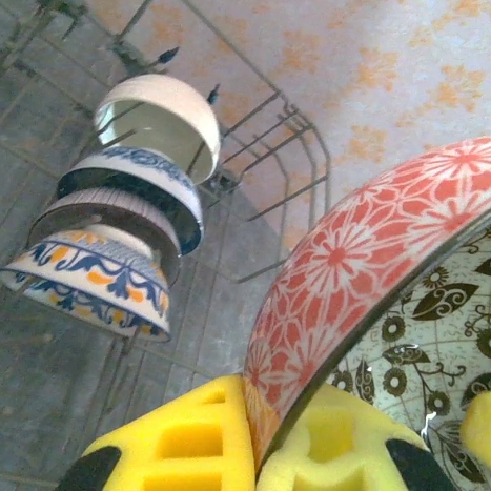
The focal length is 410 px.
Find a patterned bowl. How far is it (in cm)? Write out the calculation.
Position in the image: (80, 272)
Edges: (32, 247), (168, 305)
Span in the image = √((168 - 32)² + (305 - 247)²) = 148 px
Real span ≈ 9.3 cm
Distance from the camera = focal length × real span / span in the image = 410 × 9.3 / 148 = 25.8 cm
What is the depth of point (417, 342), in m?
0.129
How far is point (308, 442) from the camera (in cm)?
6.4
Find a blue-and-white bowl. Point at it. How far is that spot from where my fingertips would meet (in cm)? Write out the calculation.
Where the fingertips would meet: at (264, 392), depth ≈ 9.4 cm
Blue-and-white bowl: at (143, 172), depth ≈ 29.0 cm
Forward = object depth - fingertip depth = 29.0 - 9.4 = 19.6 cm
Right of the fingertips ≈ -8.2 cm
Down from the fingertips ≈ -8.1 cm
Distance = √(forward² + right² + down²) = √(19.6² + (-8.2)² + (-8.1)²) = 22.7 cm
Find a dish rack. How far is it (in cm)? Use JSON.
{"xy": [9, 48], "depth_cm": 40.5}
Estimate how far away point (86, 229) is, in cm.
27.4
